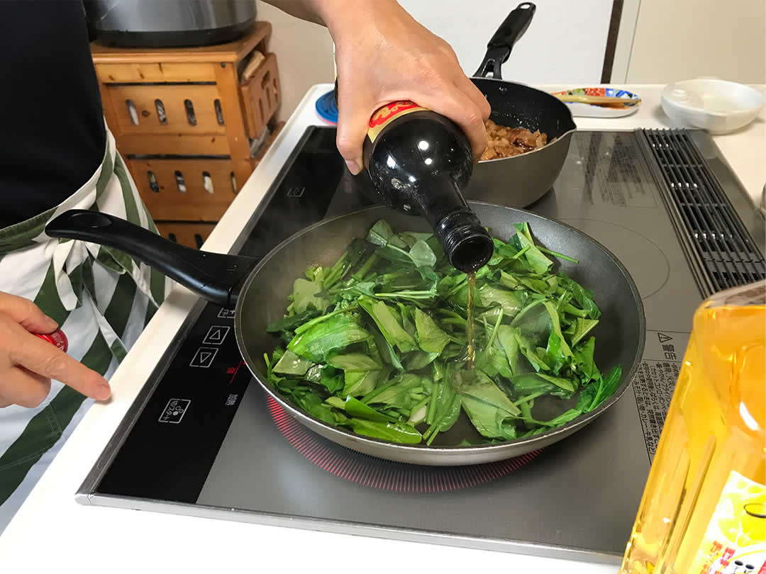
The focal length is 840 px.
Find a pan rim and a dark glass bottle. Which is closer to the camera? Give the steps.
Pan rim: pixel (449, 449), depth ~ 47.4 cm
Dark glass bottle: pixel (425, 177), depth ~ 55.8 cm
Comparison: 47.4 < 55.8
Closer to the camera: pan rim
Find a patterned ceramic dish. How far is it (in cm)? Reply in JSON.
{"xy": [602, 108], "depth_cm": 95.8}
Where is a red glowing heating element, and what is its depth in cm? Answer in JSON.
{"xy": [381, 468], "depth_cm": 54.0}
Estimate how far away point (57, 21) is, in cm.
71.7
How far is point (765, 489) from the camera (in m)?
0.38
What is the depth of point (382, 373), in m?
0.58
